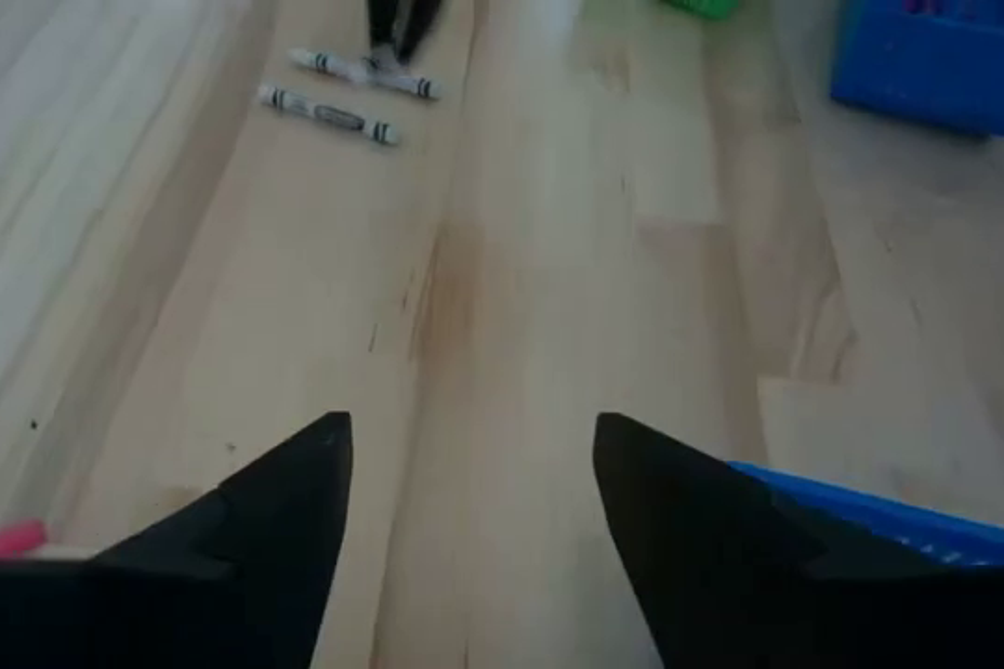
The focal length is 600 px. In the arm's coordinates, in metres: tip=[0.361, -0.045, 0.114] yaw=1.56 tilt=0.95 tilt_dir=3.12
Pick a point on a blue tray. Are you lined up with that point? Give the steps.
Blue tray: at (969, 545)
Spot straight below the gripper: (453, 588)
Gap right in the picture ~ 0.139 m
Gap up in the picture ~ 0.001 m
Picture right, in the arm's axes = (cos(yaw), sin(yaw)) = (cos(1.56), sin(1.56)) = (0.011, 1.000)
Picture up, in the arm's axes = (-sin(yaw), cos(yaw)) = (-1.000, 0.011)
Move = gap right * picture right + gap up * picture up = 0.139 * (0.011, 1.000) + 0.001 * (-1.000, 0.011) = (0.001, 0.139) m
Goal = tip + move = (0.361, -0.045) + (0.001, 0.139) = (0.362, 0.094) m
Length of the move = sqrt(0.001**2 + 0.139**2) = 0.139 m
Lined up (within 0.02 m)? 0.139 >= 0.02, so no
